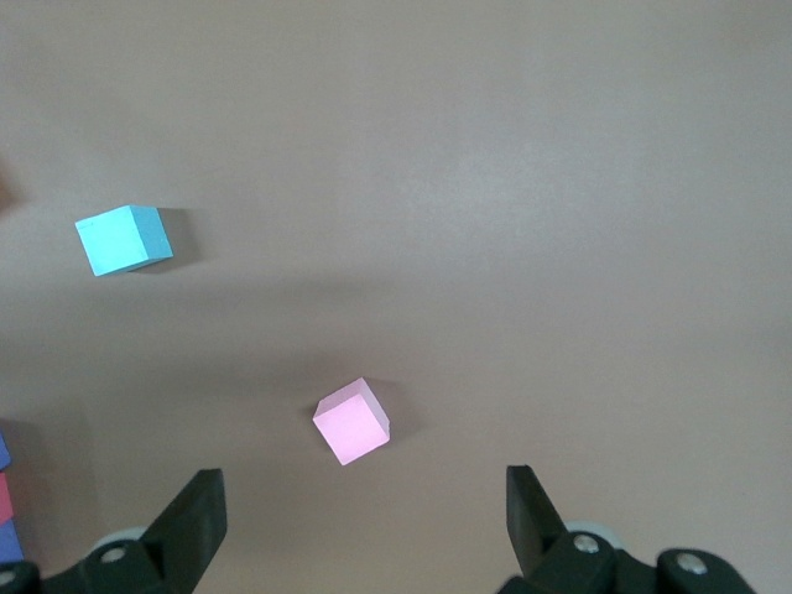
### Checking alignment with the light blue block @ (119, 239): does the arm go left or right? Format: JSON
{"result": "left"}

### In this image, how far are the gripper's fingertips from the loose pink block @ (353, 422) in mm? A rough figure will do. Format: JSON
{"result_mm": 350}

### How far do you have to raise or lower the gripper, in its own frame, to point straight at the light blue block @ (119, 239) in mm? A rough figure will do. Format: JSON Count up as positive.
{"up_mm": 83}

